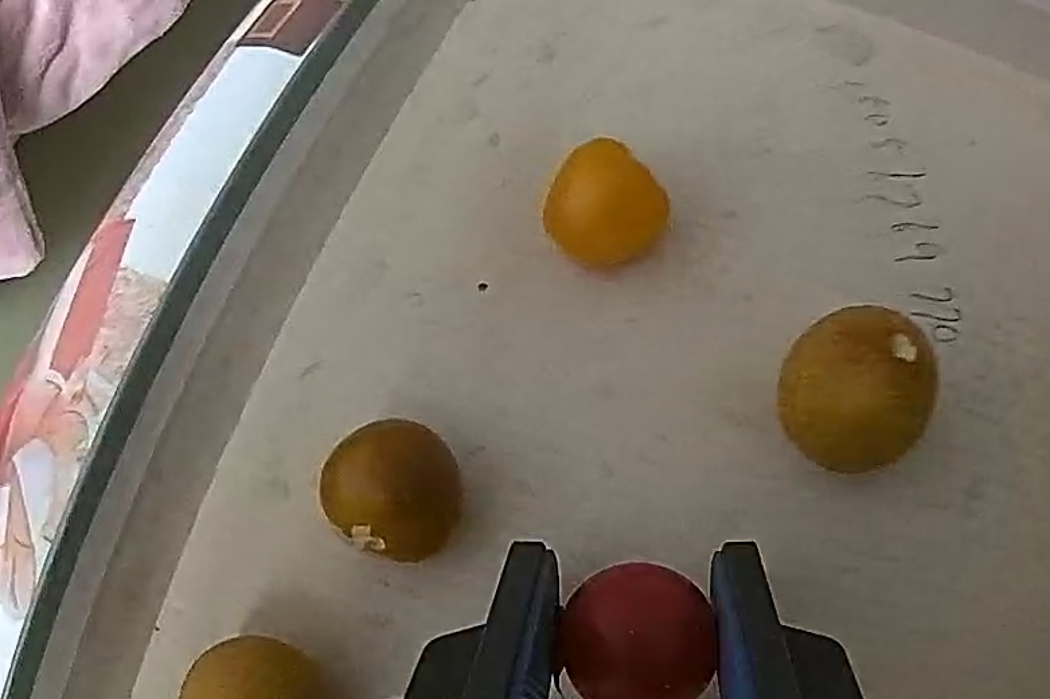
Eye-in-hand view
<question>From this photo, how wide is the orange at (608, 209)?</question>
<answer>22 millimetres</answer>
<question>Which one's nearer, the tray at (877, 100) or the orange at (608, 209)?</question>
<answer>The orange</answer>
